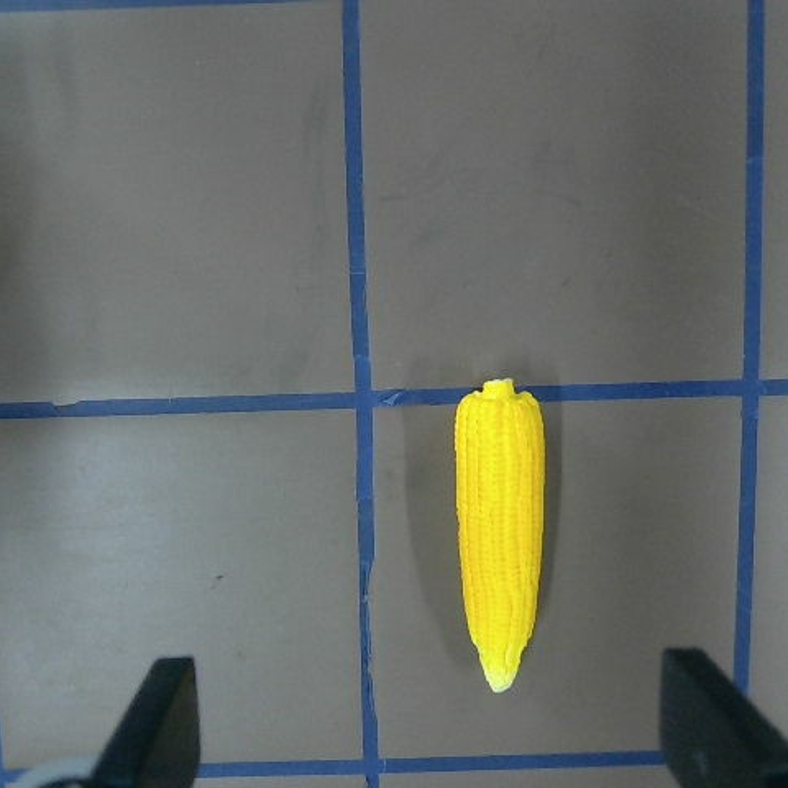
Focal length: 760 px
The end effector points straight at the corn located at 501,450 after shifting 60 mm right and 0 mm up.
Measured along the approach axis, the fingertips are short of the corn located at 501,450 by 266 mm.
